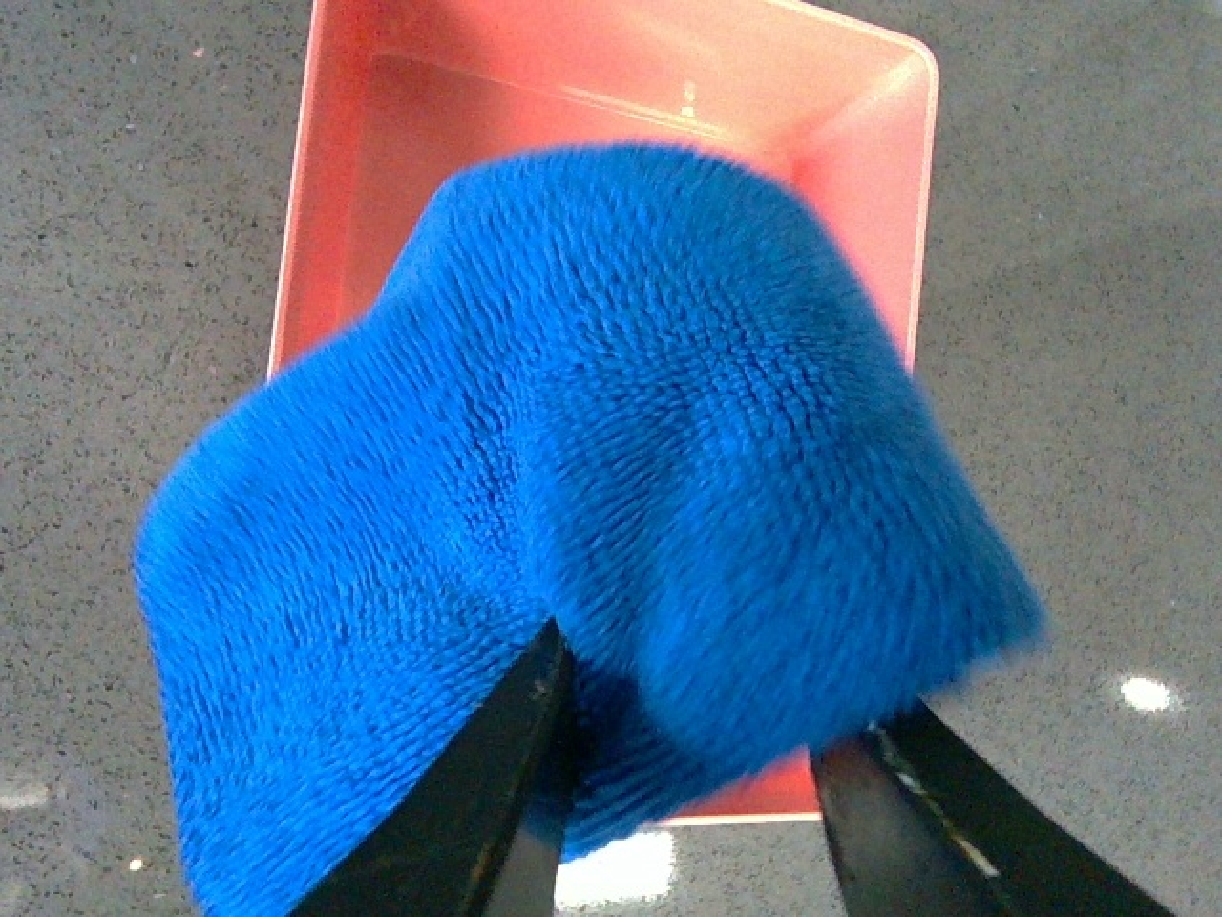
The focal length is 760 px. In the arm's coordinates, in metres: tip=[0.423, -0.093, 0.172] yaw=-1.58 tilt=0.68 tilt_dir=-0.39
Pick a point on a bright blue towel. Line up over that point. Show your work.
Bright blue towel: at (575, 516)
Where the gripper would land: (671, 638)
Offset right in the image ~ -0.014 m
Offset up in the image ~ 0.016 m
Image right, in the arm's axes = (cos(yaw), sin(yaw)) = (cos(-1.58), sin(-1.58)) = (-0.009, -1.000)
Image up, in the arm's axes = (-sin(yaw), cos(yaw)) = (1.000, -0.009)
Move = offset right * image right + offset up * image up = -0.014 * (-0.009, -1.000) + 0.016 * (1.000, -0.009) = (0.016, 0.014) m
Goal = tip + move = (0.423, -0.093) + (0.016, 0.014) = (0.439, -0.079) m
Length of the move = sqrt(0.016**2 + 0.014**2) = 0.021 m
Already lined up (within 0.02 m)? 0.021 >= 0.02, so no
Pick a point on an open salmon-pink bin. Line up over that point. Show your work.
Open salmon-pink bin: at (611, 96)
Where the gripper would land: (671, 638)
Offset right in the image ~ 0.060 m (as if seen from straight overhead; perspective puts the point's pixel left of the landing spot)
Offset up in the image ~ 0.225 m
Image right, in the arm's axes = (cos(yaw), sin(yaw)) = (cos(-1.58), sin(-1.58)) = (-0.009, -1.000)
Image up, in the arm's axes = (-sin(yaw), cos(yaw)) = (1.000, -0.009)
Move = offset right * image right + offset up * image up = 0.060 * (-0.009, -1.000) + 0.225 * (1.000, -0.009) = (0.224, -0.062) m
Goal = tip + move = (0.423, -0.093) + (0.224, -0.062) = (0.647, -0.155) m
Length of the move = sqrt(0.224**2 + (-0.062)**2) = 0.232 m
Already lined up (within 0.02 m)? 0.232 >= 0.02, so no
